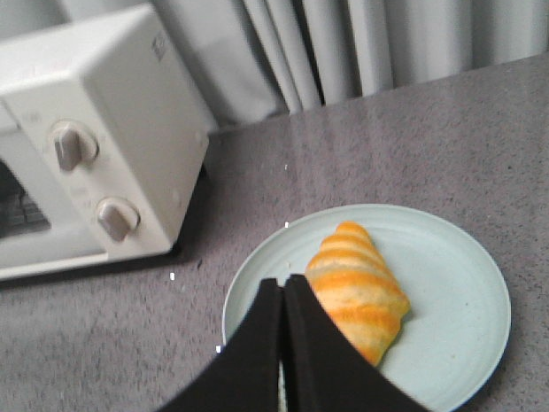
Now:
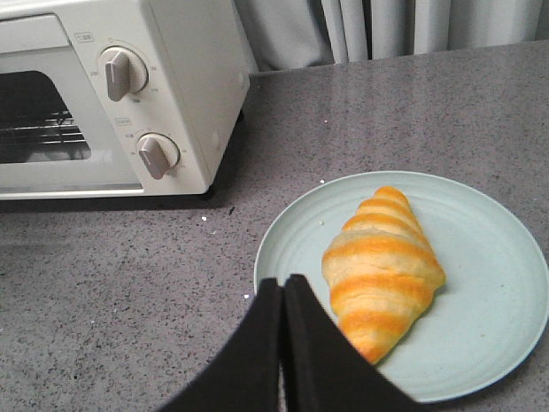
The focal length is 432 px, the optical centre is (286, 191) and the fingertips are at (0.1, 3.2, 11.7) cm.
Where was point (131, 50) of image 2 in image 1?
[78, 125]
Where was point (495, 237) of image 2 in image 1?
[454, 258]
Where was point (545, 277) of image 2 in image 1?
[504, 291]
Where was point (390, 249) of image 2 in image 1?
[351, 282]
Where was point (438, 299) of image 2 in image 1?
[407, 326]
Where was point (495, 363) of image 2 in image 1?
[467, 382]
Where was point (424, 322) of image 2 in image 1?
[395, 351]
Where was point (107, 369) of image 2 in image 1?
out of view
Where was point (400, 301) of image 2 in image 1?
[367, 333]
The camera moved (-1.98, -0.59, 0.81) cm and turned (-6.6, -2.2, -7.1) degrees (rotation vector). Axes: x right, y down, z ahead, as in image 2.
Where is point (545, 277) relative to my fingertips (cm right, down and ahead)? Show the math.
In image 1: (504, 291)
Lens distortion: small
With the camera's turn undone = (504, 291) rotated by (6.6, 2.2, 7.1) degrees = (509, 268)
Shift in x = 509 - 545 = -36 px
Pixels from centre = 509 - 286 = 223 px
Depth = (focal length · move right - pixels from centre · move ahead) / shift = (432 · (-1.98) - 223 · 0.81) / (-36) = (-855.36 - 180.63) / (-36) = -1035.99 / (-36) = 28.8 cm
Right of the camera ≈ 17.0 cm
Down from the camera ≈ 5.7 cm
Offset = (right, down, depth) - fingertips = (17.0, 5.7, 28.8) - (0.1, 3.2, 11.7) = (16.9, 2.5, 17.1) cm
If I closed now, would that point be between the fingertips? no
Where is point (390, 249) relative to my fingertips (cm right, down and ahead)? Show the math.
In image 1: (351, 282)
Lens distortion: small
With the camera's turn undone = (351, 282) rotated by (6.6, 2.2, 7.1) degrees = (358, 240)
Shift in x = 358 - 390 = -32 px
Pixels from centre = 358 - 286 = 72 px
Depth = (focal length · move right - pixels from centre · move ahead) / shift = (432 · (-1.98) - 72 · 0.81) / (-32) = (-855.36 - 58.32) / (-32) = -913.68 / (-32) = 28.6 cm
Right of the camera = (x - centre x) · depth / focal length = (390 - 286) · 28.6 / 432 = 6.9 cm
Down from the camera = (y - centre y) · depth / focal length = (249 - 191) · 28.6 / 432 = 3.8 cm
Offset = (right, down, depth) - fingertips = (6.9, 3.8, 28.6) - (0.1, 3.2, 11.7) = (6.8, 0.6, 16.9) cm
If I closed now, would that point be between the fingertips? no
